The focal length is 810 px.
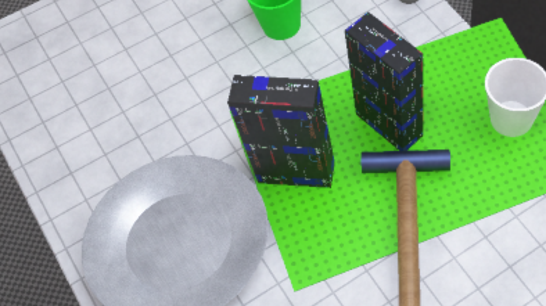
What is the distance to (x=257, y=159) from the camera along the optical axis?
3.213ft

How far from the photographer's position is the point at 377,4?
1.15 metres

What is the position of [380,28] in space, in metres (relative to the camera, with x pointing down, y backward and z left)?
(-0.140, -0.903, -0.120)

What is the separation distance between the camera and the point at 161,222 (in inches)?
40.34

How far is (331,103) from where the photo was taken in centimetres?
107.7

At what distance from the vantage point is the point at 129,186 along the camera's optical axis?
104.4cm

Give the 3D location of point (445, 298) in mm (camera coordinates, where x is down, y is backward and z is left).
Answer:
(168, -921, -198)

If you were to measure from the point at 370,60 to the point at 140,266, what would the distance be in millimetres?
366

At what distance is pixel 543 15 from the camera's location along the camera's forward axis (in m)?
1.60

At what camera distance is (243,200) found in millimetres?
1011

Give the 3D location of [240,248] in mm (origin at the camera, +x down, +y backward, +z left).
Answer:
(113, -983, 37)

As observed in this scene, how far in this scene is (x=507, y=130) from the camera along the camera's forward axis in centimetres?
99.3

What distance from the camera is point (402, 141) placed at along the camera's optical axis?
994mm

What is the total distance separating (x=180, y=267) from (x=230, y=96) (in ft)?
0.76
